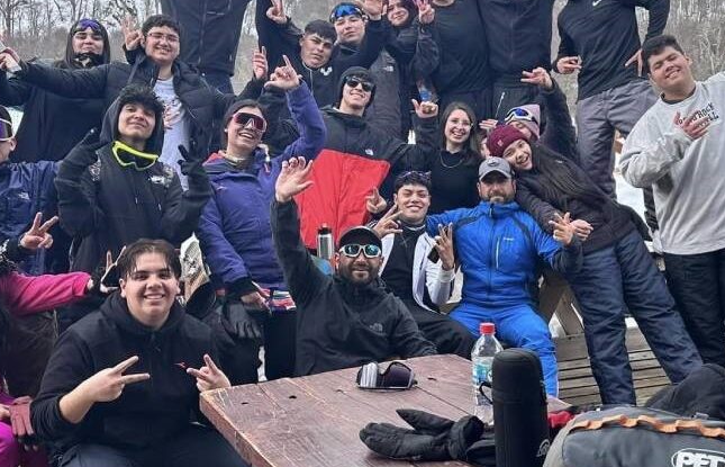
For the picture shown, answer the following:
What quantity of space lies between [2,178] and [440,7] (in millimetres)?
3491

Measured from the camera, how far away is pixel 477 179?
4.86 meters

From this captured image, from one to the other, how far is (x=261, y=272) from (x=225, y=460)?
129 cm

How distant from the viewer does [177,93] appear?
4.87m

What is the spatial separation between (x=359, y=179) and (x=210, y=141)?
1.09 meters

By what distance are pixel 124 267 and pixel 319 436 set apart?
127cm

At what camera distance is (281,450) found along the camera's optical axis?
7.14 ft

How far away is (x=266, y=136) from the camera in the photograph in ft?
17.6

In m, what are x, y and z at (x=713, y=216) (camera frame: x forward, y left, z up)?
(4.22, -1.87, 0.10)

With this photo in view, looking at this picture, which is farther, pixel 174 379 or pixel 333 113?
pixel 333 113

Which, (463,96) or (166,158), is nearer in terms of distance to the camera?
(166,158)

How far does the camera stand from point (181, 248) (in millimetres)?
3869

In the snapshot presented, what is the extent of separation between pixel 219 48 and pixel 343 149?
1798 millimetres

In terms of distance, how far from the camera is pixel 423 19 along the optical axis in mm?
5658

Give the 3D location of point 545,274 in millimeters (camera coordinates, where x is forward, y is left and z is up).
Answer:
(4850, -1135, -245)

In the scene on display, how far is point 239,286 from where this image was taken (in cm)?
399

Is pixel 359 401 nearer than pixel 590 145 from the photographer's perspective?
Yes

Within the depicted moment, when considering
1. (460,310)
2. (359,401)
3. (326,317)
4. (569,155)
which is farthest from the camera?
(569,155)

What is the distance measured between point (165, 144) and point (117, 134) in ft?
3.15

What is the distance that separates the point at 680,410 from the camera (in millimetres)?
1787

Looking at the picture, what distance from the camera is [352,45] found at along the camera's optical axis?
5971mm

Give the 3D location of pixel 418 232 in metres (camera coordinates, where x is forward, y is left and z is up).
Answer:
(4.56, -0.33, 0.01)

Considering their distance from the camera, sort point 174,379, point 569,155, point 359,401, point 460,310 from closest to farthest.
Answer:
point 359,401 → point 174,379 → point 460,310 → point 569,155
